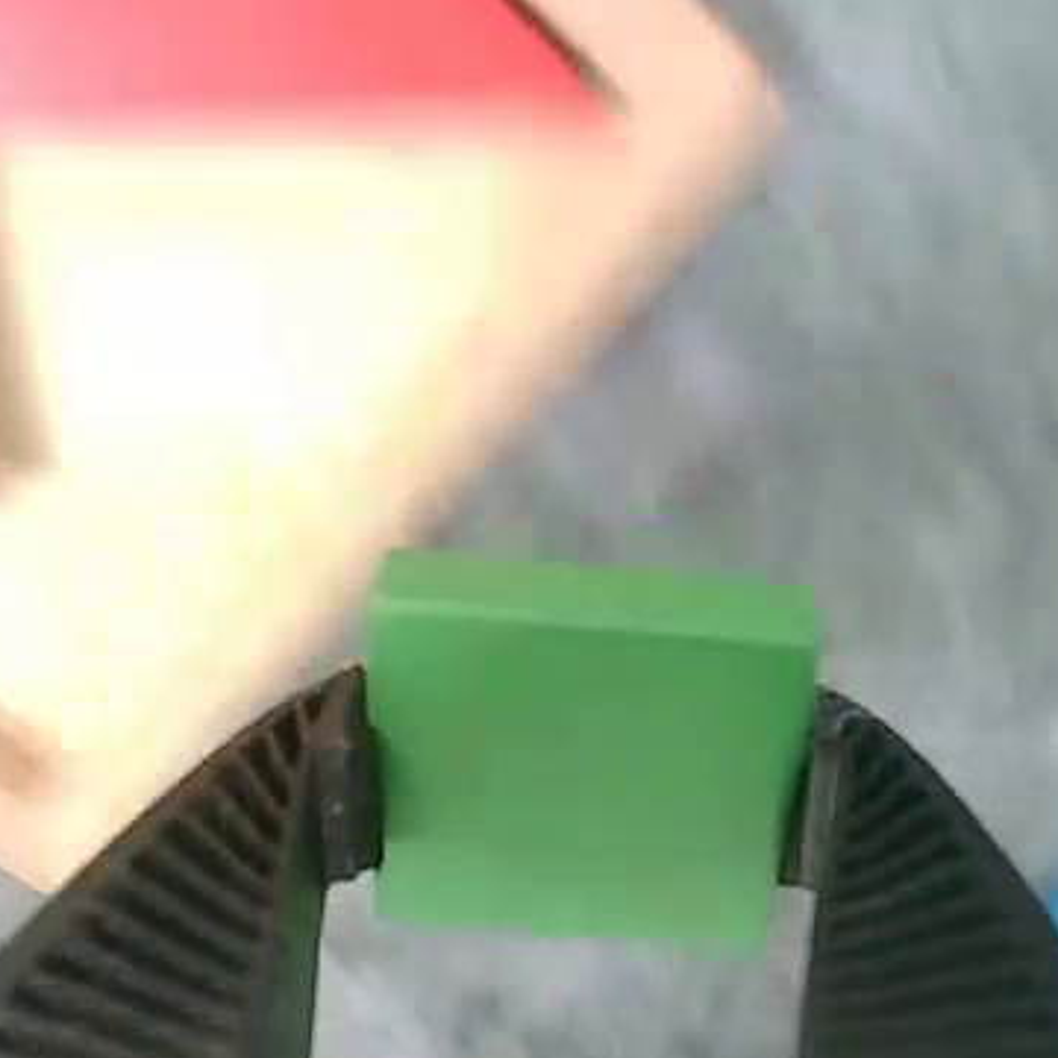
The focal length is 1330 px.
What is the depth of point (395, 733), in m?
0.119
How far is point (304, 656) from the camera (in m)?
0.155
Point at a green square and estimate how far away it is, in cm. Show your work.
Position in the image: (592, 689)
Opposite edges: (380, 736), (805, 769)
Apparent span = √((805 - 380)² + (769 - 736)²) = 426 px
Real span ≈ 3.8 cm
Distance from the camera = focal length × real span / apparent span = 1330 × 3.8 / 426 = 11.9 cm
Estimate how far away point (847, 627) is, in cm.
15.8
